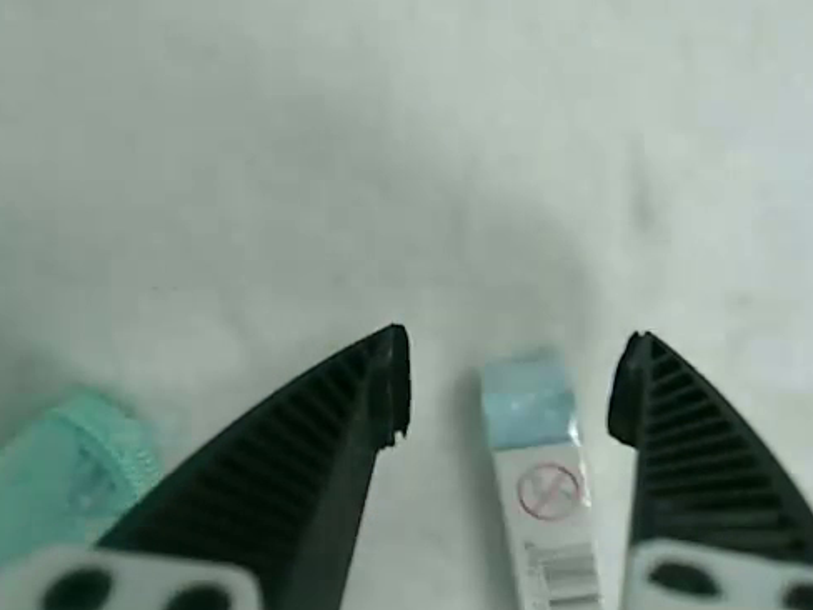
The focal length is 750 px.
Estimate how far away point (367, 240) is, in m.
0.155
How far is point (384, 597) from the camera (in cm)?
17.9
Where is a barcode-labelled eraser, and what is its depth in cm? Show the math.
Position in the image: (535, 499)
Endpoints: (501, 505), (586, 492)
Span in pixels = sqrt((586 - 501)^2 + (505 - 492)^2) = 86 px
Physical span ≈ 1.9 cm
Depth = focal length * physical span / span in pixels = 750 * 1.9 / 86 = 16.6 cm
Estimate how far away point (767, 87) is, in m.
0.151
